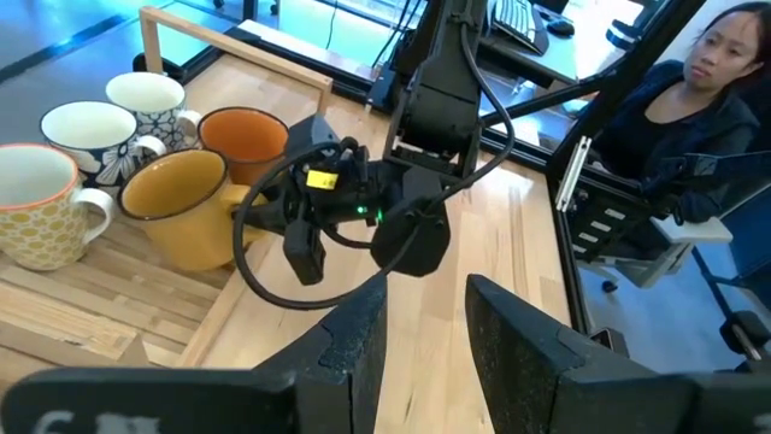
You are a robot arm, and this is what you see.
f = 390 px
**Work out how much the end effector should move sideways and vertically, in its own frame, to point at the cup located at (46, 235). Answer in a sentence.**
Aligning the claw with the cup located at (46, 235) in the gripper's own frame takes 33.4 cm left and 8.2 cm down.

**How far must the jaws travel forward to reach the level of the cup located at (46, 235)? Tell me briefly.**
About 23.9 cm, forward only.

